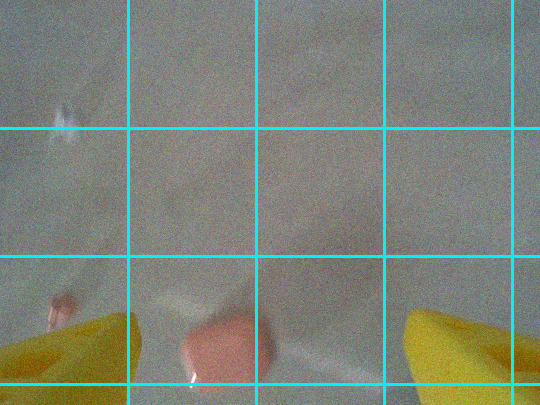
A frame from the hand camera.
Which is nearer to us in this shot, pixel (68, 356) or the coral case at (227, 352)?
Pixel (68, 356).
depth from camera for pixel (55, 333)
7.7 centimetres.
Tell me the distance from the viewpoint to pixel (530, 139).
18.8 centimetres.
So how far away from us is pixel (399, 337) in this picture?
20.7 centimetres.
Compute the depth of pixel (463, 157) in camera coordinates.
19.7 centimetres.
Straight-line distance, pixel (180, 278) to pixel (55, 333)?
17.6 centimetres.
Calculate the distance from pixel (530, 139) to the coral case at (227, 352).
22.9 centimetres.
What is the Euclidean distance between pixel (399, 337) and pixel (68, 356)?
19.4 centimetres.
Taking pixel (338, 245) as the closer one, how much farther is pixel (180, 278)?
3.3 centimetres.
